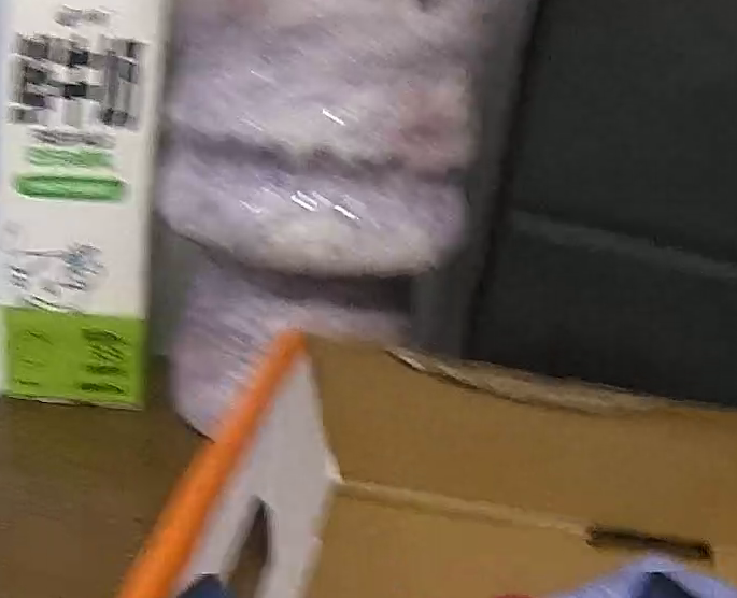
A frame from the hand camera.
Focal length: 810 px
[request] Find a milk carton. Give the pixel, then the depth in inches.
[reply] column 79, row 165, 13 in
